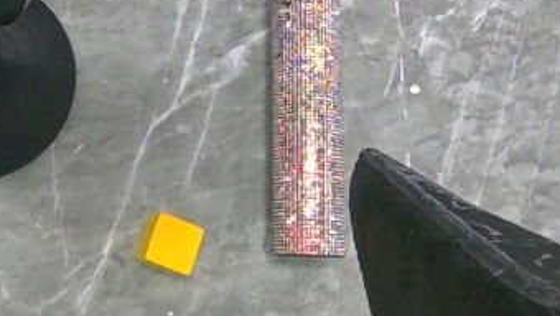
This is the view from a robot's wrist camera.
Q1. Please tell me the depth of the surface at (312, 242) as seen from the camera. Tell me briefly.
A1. About 15.0in.

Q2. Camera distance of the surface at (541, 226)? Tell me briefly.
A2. 19.3in, roughly.

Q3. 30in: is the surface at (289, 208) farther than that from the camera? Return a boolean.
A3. false

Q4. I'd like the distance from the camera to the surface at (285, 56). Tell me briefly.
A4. It's 15.6in away.

